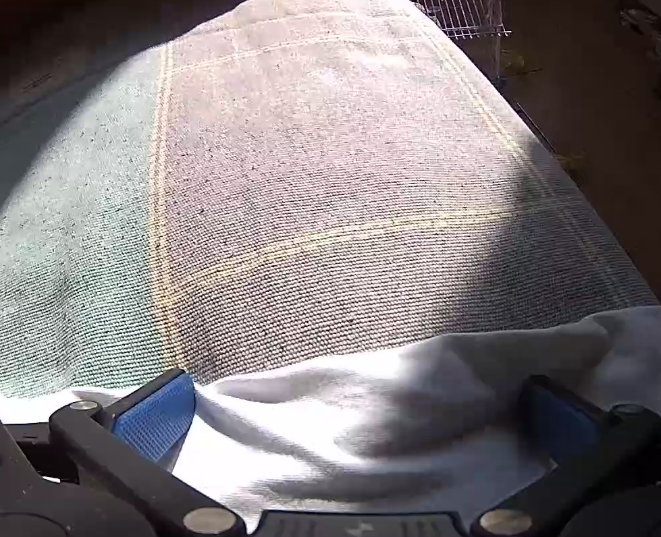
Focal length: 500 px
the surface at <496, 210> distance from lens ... 0.174m
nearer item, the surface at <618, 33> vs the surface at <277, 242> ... The surface at <277, 242>
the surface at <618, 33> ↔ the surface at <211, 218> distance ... 1.249m
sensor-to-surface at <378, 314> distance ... 0.146m
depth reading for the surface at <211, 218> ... 0.174m
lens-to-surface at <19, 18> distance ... 0.361m
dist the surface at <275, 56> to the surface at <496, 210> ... 0.138m
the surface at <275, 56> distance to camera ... 0.238m
